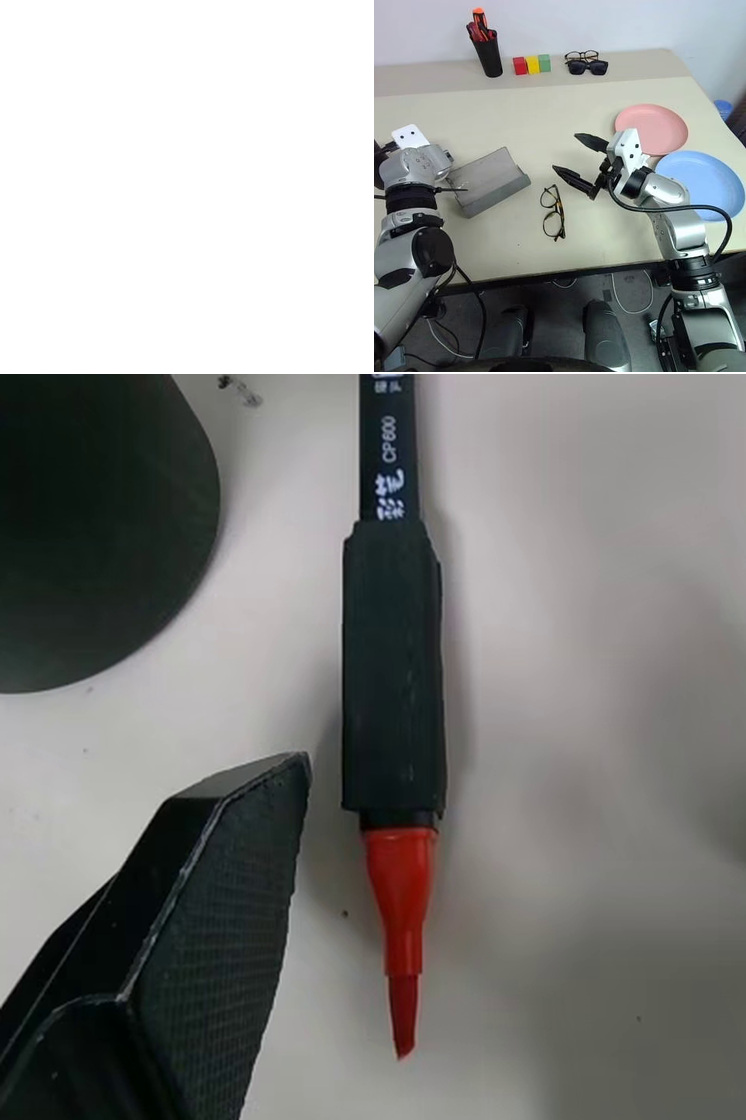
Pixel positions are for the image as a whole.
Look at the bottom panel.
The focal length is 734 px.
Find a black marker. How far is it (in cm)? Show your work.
Location: (389, 667)
Edges: (343, 662), (441, 662)
Span in the image = 441 - 343 = 98 px
Physical span ≈ 1.5 cm
Distance = focal length · physical span / span in the image = 734 · 1.5 / 98 = 11.2 cm
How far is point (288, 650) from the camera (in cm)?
12.3
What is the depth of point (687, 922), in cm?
10.3
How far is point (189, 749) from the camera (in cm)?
12.1
